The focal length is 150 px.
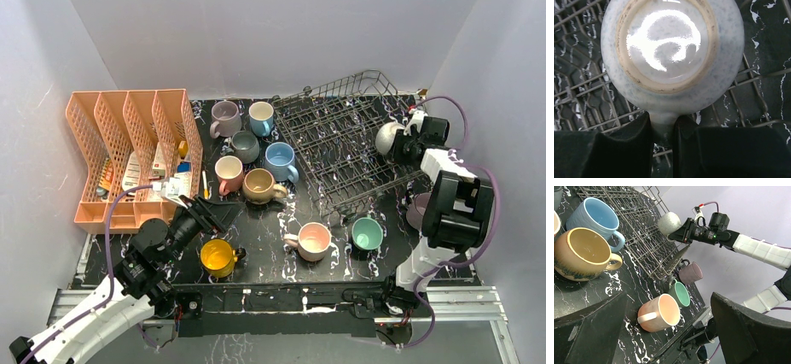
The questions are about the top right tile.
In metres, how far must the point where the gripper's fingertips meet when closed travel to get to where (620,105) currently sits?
0.105

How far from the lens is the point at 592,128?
23.5 cm

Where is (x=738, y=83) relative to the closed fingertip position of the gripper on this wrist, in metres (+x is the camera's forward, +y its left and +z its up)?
(0.039, -0.093, 0.025)

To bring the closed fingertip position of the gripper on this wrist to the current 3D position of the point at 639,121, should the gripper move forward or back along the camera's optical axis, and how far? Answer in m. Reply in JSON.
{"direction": "back", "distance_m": 0.054}

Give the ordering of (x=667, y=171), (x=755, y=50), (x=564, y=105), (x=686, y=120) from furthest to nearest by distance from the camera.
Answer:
(x=564, y=105)
(x=667, y=171)
(x=755, y=50)
(x=686, y=120)

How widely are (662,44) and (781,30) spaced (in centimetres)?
17.7

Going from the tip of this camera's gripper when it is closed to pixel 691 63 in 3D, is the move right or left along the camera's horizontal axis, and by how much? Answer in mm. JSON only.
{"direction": "right", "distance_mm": 18}

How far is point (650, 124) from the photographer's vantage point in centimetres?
8.9

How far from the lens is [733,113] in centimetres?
19.4

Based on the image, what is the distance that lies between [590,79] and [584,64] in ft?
0.089

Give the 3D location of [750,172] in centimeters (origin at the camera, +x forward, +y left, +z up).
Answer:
(2.9, -1.6, -1.6)

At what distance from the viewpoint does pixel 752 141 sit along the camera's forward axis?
0.033 meters

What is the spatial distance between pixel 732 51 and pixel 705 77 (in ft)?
0.062

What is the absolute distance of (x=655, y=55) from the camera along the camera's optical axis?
76 millimetres

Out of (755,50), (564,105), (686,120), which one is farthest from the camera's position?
(564,105)

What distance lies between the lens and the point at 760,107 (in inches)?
7.34

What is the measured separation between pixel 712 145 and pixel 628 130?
0.058 metres

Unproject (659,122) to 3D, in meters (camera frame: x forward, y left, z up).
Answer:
(0.099, 0.009, -0.022)

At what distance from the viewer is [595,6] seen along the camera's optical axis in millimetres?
218

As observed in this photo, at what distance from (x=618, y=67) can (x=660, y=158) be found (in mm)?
179

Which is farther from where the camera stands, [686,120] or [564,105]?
[564,105]

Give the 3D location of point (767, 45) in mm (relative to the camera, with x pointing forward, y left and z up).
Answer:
(179, -118, 55)

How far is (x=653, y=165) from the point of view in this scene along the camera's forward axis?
9.4 centimetres

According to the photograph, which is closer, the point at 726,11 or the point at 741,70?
the point at 726,11

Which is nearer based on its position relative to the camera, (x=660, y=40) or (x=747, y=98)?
(x=660, y=40)

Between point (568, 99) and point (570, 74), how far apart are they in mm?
42

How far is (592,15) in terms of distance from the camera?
222 mm
